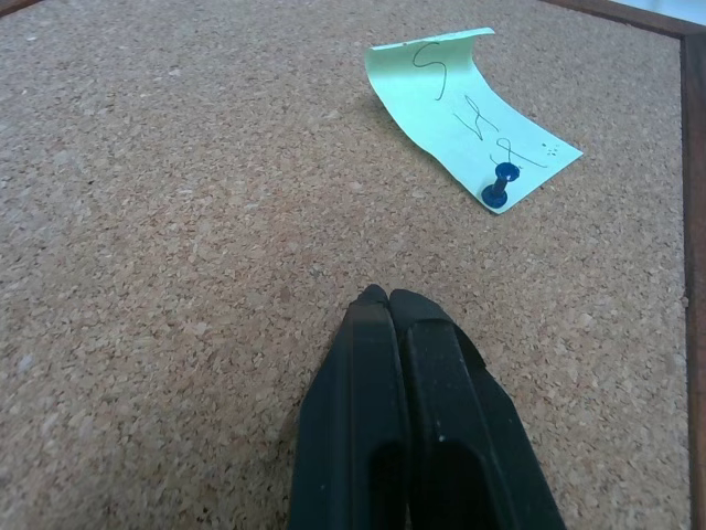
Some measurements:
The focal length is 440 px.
Seen from the camera, which is farther off, the surface at (487,216) or the surface at (125,282)? Answer: surface at (487,216)
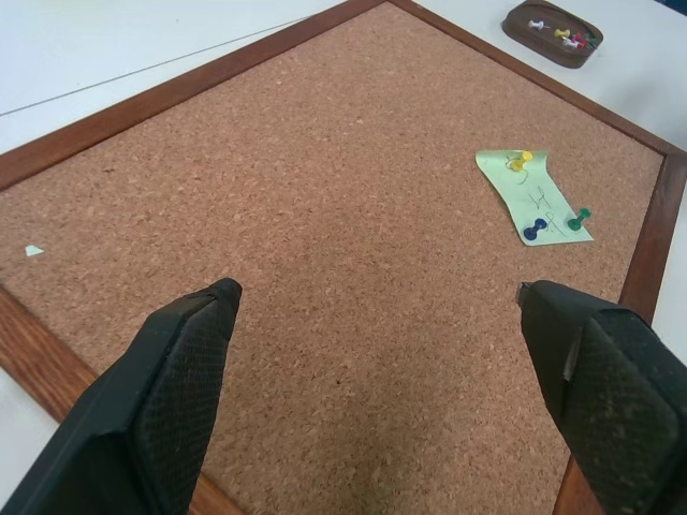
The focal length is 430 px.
Seen from the camera, which is farther off, the surface at (300,224) or the surface at (300,356)? Answer: surface at (300,224)
